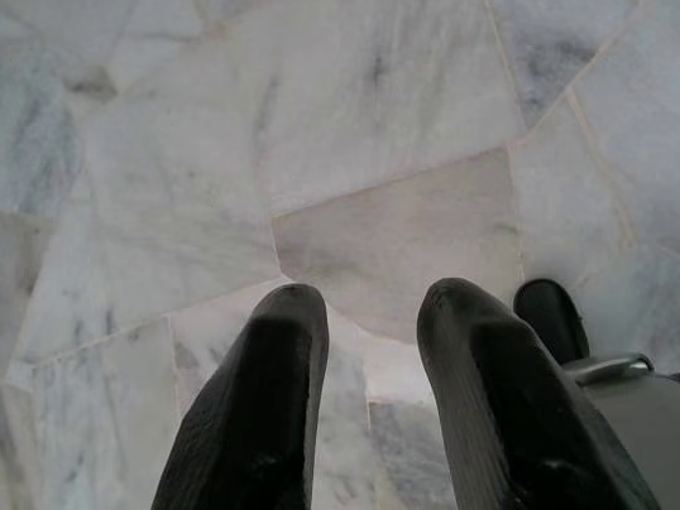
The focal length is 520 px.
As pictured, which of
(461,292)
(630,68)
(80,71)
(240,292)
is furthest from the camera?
(80,71)

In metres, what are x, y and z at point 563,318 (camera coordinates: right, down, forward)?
(0.272, 0.078, 0.624)

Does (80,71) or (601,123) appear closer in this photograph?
(601,123)

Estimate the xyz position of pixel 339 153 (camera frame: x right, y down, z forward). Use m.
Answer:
(-0.001, -0.147, 0.750)

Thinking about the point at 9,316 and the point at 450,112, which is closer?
the point at 450,112

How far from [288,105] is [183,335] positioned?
40.7cm

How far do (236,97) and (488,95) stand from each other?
383mm

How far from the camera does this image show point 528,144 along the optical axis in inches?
26.08

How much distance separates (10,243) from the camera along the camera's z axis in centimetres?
97.4

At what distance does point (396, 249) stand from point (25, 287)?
71.9 cm

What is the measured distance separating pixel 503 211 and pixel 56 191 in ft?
2.573

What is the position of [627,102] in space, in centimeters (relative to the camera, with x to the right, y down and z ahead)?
(35.1, -18.6, 63.0)

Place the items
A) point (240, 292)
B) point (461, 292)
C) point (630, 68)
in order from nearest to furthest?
point (461, 292) < point (630, 68) < point (240, 292)

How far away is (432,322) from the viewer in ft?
0.308

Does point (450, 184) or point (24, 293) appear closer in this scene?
point (450, 184)

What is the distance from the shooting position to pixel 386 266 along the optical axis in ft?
2.379

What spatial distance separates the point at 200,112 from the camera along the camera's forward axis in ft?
2.746

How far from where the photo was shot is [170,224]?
33.66 inches

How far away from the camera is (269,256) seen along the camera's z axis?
78.8cm

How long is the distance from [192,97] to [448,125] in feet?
1.383

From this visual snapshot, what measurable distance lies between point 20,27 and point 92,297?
533 millimetres

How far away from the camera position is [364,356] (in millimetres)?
735

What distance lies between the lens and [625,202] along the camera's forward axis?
0.630 metres
